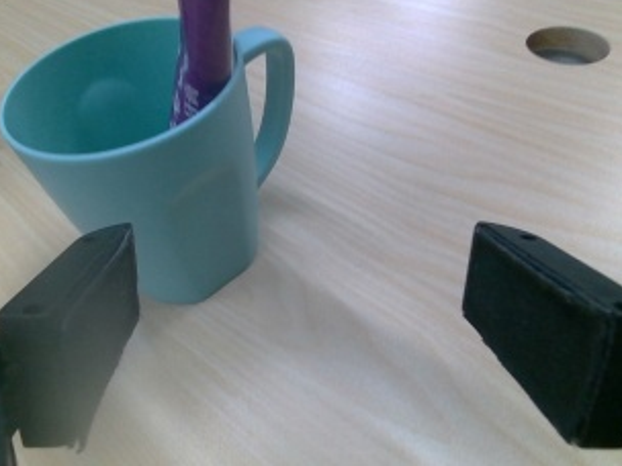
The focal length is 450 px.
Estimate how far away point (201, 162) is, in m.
0.144
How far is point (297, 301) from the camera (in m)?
0.203
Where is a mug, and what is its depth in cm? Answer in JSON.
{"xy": [144, 180], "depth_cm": 13.7}
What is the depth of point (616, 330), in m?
0.061
